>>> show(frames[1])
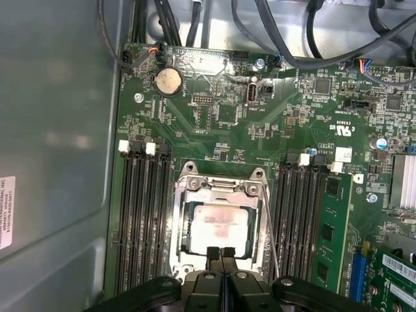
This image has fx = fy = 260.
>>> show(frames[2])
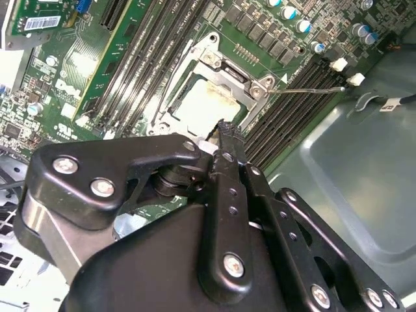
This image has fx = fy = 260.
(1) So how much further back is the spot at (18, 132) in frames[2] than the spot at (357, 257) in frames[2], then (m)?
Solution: around 0.129 meters
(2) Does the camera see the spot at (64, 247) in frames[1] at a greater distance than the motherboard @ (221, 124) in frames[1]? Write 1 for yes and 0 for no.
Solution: 0
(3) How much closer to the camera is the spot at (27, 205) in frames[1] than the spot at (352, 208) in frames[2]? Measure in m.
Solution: 0.049 meters
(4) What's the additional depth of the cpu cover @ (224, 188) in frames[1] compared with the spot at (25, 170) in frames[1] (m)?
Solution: around 0.088 meters
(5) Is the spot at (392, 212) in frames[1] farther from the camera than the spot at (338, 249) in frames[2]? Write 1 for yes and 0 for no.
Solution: 1
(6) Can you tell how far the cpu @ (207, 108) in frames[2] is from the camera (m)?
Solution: around 0.211 meters
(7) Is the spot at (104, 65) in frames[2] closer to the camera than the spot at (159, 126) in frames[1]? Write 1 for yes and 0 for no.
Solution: 1
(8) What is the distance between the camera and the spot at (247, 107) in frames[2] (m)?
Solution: around 0.212 meters
